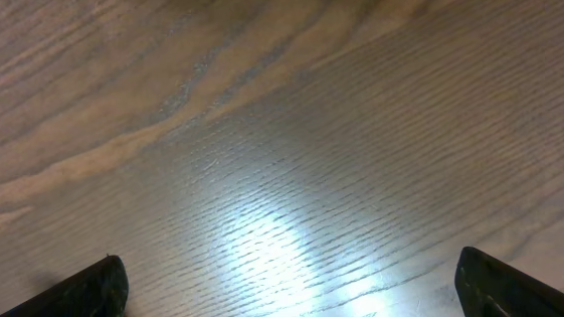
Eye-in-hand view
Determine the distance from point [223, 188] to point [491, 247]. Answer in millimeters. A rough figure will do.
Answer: Straight line: 190 mm.
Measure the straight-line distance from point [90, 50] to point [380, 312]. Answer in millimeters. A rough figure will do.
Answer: It's about 266 mm.
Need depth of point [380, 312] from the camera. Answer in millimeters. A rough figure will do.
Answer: Roughly 240 mm from the viewpoint.
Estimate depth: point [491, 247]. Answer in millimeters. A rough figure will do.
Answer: About 224 mm from the camera.
